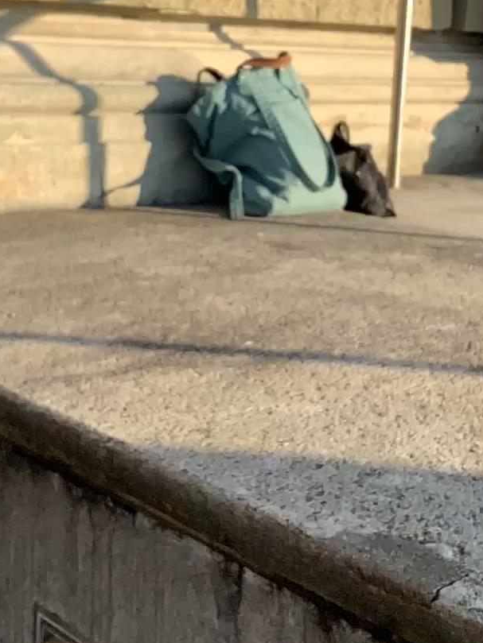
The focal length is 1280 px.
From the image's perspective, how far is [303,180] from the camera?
2883 millimetres

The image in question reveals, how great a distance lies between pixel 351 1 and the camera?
4.02 meters

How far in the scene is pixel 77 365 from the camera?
1598mm

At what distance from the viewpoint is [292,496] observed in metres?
1.19

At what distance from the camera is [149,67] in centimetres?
304

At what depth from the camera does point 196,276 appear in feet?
6.80

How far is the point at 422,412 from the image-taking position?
1.43m

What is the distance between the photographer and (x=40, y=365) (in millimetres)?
1606

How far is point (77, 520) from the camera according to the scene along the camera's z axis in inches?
65.0
